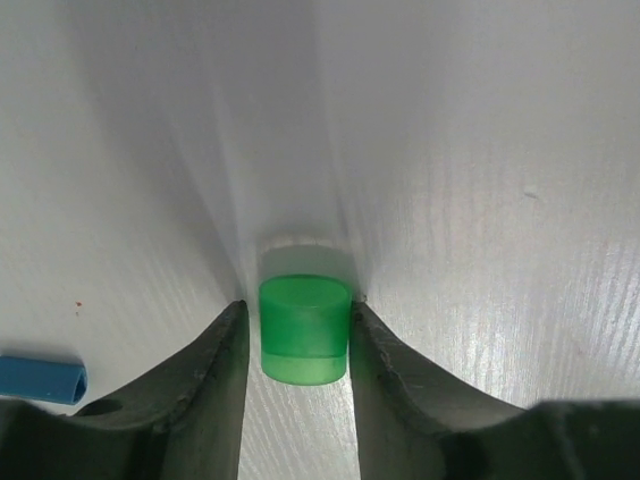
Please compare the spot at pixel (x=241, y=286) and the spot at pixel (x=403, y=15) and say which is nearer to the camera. The spot at pixel (x=403, y=15).
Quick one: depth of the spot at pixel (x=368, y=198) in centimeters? About 12.8 centimetres.
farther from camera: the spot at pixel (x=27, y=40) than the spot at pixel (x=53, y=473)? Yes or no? Yes.
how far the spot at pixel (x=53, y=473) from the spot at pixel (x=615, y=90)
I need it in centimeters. About 12.7 centimetres.
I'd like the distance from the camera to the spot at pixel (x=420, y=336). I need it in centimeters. About 15.5 centimetres.
